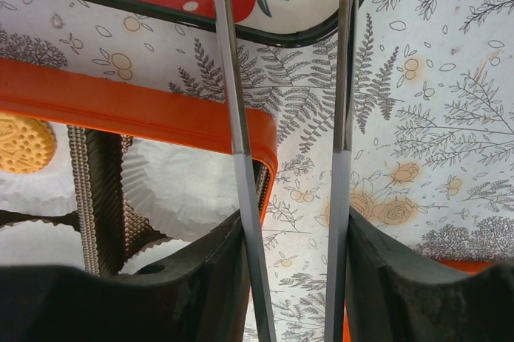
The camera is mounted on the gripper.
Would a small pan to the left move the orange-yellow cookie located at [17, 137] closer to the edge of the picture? No
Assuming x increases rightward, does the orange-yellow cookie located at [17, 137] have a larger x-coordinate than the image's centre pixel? No
